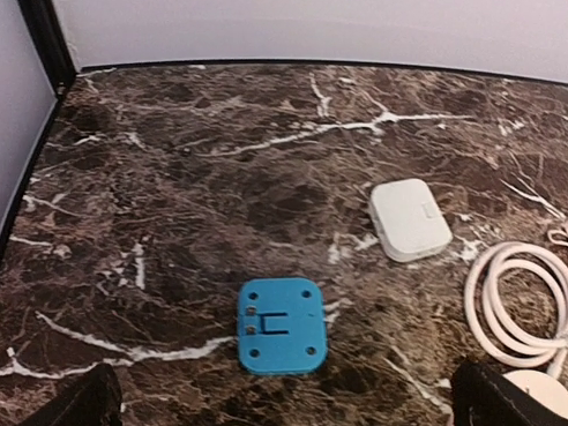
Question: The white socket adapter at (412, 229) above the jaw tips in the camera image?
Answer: Yes

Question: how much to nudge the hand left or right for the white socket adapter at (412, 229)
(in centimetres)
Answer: Right by 10.0 centimetres

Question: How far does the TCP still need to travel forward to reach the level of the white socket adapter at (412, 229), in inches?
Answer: 7.5 inches

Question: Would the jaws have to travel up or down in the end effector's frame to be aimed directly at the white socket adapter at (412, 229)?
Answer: Down

